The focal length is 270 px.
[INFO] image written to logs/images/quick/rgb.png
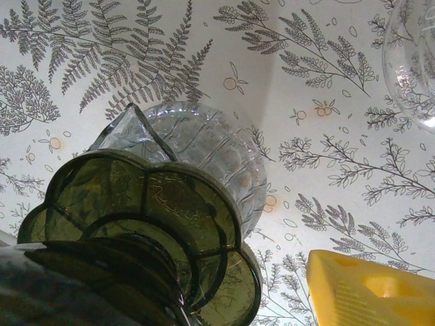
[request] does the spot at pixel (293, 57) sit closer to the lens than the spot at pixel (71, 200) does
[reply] No
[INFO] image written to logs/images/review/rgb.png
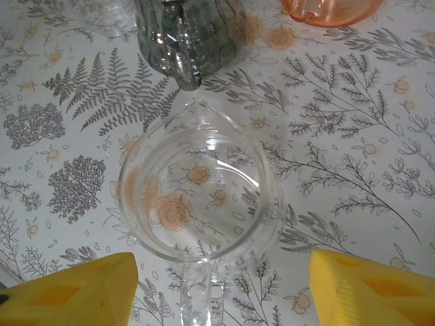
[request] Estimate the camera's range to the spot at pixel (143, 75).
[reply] 275 millimeters
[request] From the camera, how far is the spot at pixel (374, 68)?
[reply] 243 millimeters
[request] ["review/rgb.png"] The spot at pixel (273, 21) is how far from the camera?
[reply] 274 millimeters
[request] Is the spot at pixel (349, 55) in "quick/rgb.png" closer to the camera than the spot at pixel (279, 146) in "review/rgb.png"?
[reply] Yes
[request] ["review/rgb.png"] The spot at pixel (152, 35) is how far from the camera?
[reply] 219 millimeters
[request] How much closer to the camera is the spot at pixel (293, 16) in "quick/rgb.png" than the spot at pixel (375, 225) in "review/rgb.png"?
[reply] 37 millimeters
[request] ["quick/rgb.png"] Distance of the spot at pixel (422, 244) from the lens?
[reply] 186 millimeters
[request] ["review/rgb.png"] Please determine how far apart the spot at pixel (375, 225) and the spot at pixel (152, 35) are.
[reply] 234 millimeters
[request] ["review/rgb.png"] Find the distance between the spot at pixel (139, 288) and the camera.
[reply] 210 millimeters
